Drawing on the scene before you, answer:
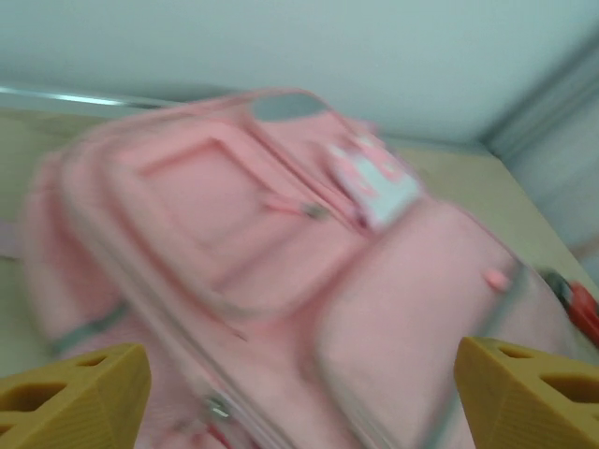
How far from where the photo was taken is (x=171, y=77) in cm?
42.0

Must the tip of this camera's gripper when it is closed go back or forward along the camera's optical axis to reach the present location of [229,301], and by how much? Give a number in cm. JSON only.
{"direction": "forward", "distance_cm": 10.3}

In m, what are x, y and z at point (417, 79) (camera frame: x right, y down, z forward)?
(0.192, -0.224, 0.571)

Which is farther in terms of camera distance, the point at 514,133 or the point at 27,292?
the point at 514,133

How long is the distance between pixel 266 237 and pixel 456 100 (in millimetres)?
572

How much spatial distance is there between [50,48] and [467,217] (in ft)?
1.41

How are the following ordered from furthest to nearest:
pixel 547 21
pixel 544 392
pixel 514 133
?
pixel 514 133 → pixel 547 21 → pixel 544 392

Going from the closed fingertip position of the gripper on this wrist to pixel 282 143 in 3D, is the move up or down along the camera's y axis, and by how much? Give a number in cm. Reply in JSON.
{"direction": "up", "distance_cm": 9.8}

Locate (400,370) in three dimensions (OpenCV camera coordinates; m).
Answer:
(0.060, 0.086, 0.210)

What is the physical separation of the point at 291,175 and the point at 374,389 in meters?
0.15

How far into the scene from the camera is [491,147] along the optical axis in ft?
2.66

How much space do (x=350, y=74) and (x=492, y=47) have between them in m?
0.25

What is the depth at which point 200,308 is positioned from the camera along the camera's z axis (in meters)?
0.20

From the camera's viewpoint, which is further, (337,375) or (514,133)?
(514,133)

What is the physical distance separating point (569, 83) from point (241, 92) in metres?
0.64

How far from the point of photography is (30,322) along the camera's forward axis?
9.06 inches

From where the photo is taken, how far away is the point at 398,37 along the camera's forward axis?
0.48 meters

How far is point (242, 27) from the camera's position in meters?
0.40

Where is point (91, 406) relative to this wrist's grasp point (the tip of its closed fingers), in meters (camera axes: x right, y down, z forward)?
(-0.041, 0.002, -0.023)

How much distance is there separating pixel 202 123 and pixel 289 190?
8.5 cm

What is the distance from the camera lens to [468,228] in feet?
1.03

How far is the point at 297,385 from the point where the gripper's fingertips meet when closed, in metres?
0.11

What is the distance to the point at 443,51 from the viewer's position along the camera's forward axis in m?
0.54

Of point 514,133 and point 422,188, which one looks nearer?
point 422,188

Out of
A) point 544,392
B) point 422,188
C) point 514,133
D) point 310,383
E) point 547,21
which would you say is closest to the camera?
point 544,392

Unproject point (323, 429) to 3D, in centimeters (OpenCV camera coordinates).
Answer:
(1.4, 10.6, 18.5)

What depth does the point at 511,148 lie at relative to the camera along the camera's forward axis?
77.7 centimetres
